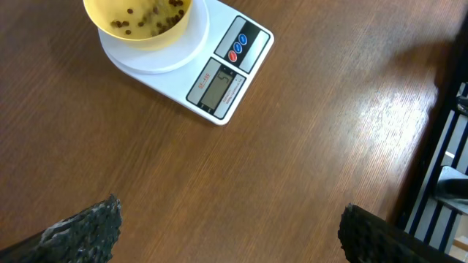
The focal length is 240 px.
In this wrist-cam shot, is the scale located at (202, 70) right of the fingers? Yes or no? no
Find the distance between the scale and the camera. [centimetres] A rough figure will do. 31
